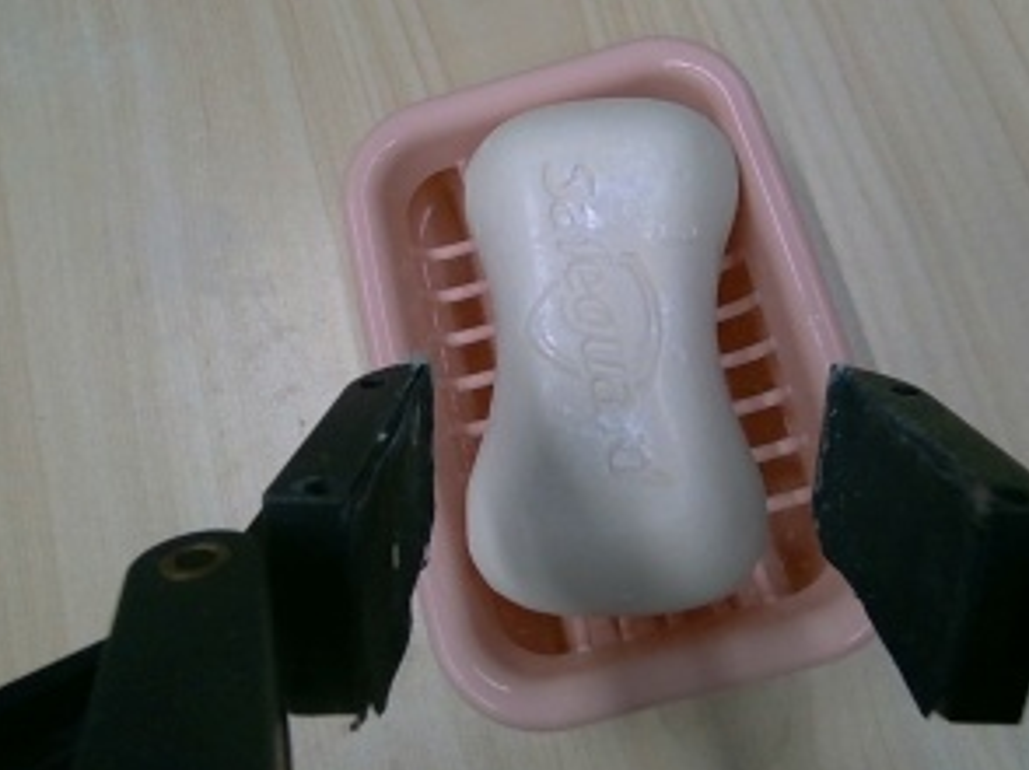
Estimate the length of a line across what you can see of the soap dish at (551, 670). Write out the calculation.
Actual span ~ 11.9 cm
Edges: (547, 66), (678, 697)
Span in pixels = sqrt((678 - 547)**2 + (697 - 66)**2) = 644 px
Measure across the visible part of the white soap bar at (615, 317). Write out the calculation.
Actual span ~ 8.7 cm
Edges: (613, 99), (618, 610)
Span in pixels = sqrt((618 - 613)**2 + (610 - 99)**2) = 511 px
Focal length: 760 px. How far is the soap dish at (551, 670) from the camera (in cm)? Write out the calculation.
Depth = focal length * actual span / span in pixels = 760 * 11.9 / 644 = 14.0 cm
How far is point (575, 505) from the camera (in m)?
0.118
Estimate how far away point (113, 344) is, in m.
0.188
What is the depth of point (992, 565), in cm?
6.7
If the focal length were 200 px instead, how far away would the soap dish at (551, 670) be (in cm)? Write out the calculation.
Depth = focal length * actual span / span in pixels = 200 * 11.9 / 644 = 3.7 cm
